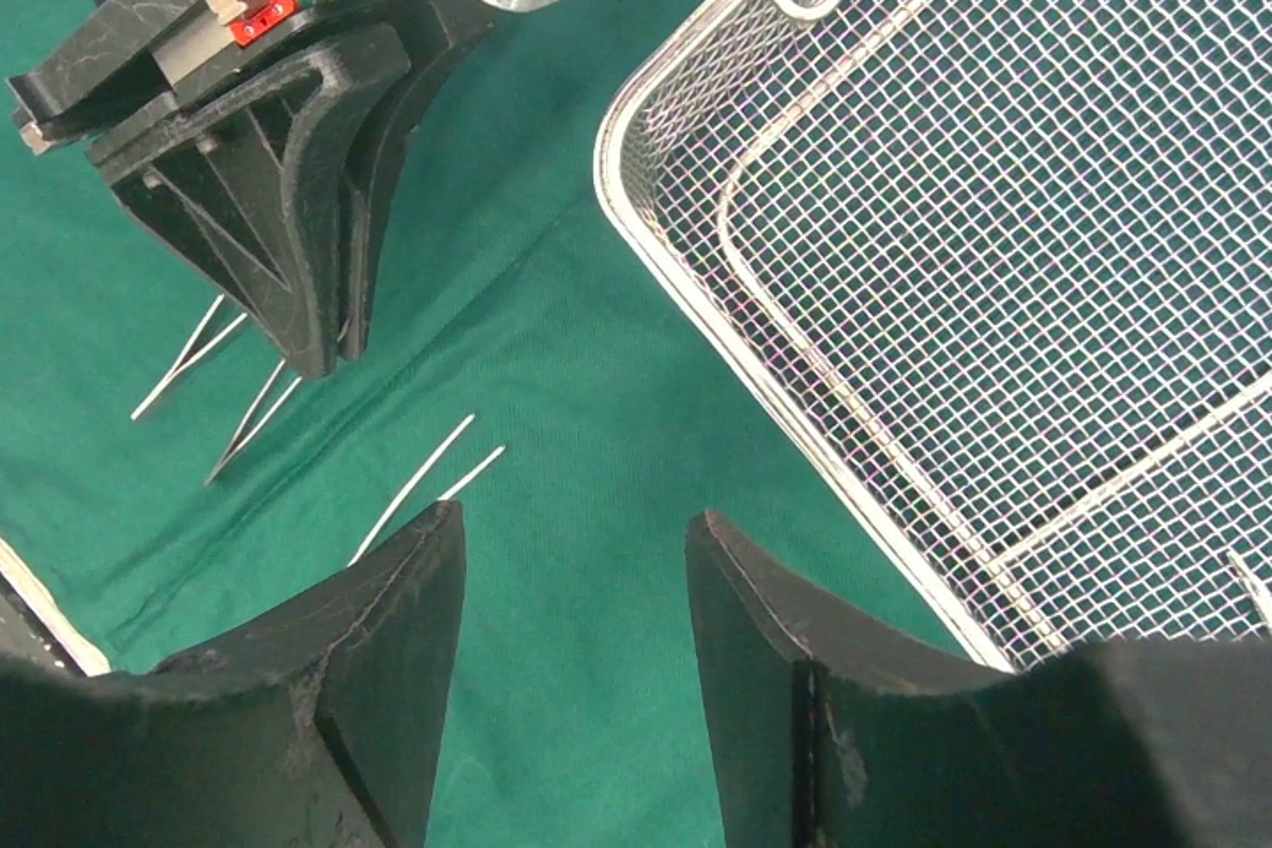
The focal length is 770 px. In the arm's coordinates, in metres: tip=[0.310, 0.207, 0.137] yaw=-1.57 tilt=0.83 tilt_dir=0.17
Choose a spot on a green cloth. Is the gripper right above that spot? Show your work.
Green cloth: pixel (22, 304)
Going straight down, the gripper lands at: (639, 463)
Gap right in the image ≈ -0.255 m
Gap up in the image ≈ 0.062 m
Image right, in the arm's axes = (cos(yaw), sin(yaw)) = (cos(-1.57), sin(-1.57)) = (0.001, -1.000)
Image up, in the arm's axes = (-sin(yaw), cos(yaw)) = (1.000, 0.001)
Move = gap right * image right + gap up * image up = -0.255 * (0.001, -1.000) + 0.062 * (1.000, 0.001) = (0.062, 0.255) m
Target = tip + move = (0.310, 0.207) + (0.062, 0.255) = (0.372, 0.462) m
Distance to move = sqrt(0.062^2 + 0.255^2) = 0.262 m
Lined up (within 0.02 m)? 0.262 >= 0.02, so no
